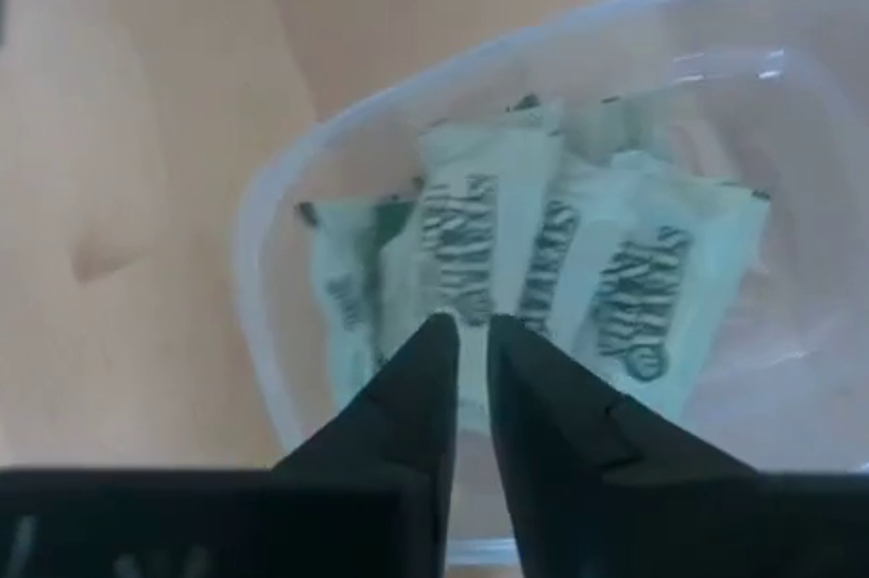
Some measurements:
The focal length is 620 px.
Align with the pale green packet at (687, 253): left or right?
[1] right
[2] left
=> 1
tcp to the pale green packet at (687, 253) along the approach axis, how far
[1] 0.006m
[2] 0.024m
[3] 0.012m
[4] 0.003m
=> 2
